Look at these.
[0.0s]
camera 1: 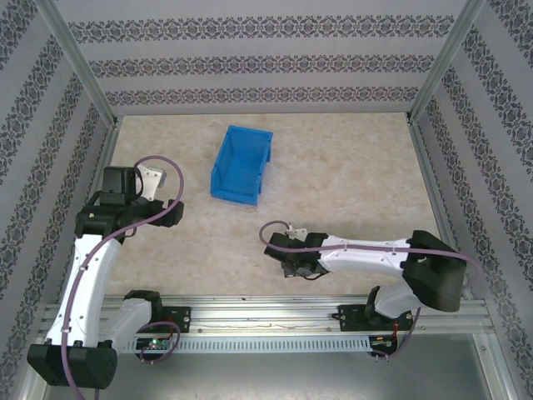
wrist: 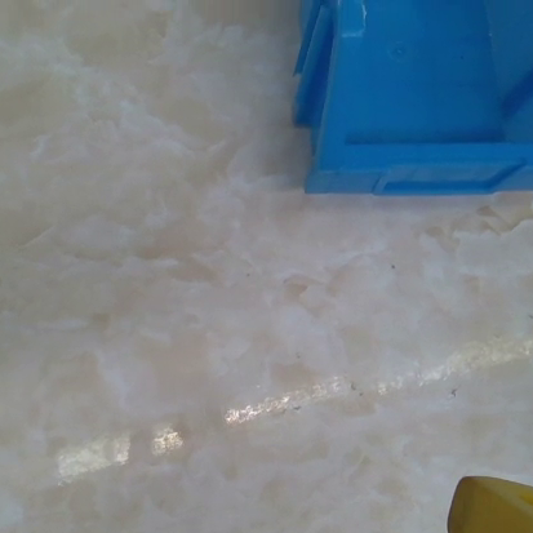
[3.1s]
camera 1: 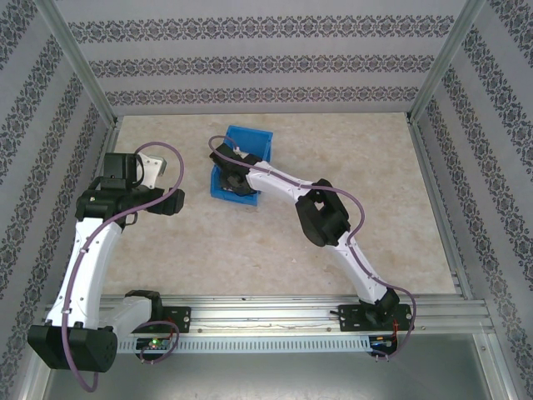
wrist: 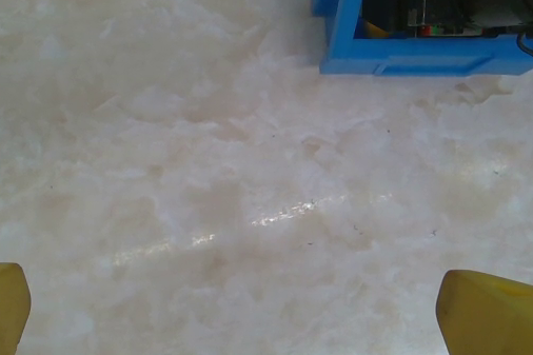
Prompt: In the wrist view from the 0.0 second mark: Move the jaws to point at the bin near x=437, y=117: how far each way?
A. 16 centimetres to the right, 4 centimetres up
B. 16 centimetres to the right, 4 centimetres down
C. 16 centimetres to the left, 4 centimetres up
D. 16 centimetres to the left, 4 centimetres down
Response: A

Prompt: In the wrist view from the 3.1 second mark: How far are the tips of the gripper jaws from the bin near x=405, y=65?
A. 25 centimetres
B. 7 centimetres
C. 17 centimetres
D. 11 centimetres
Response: A

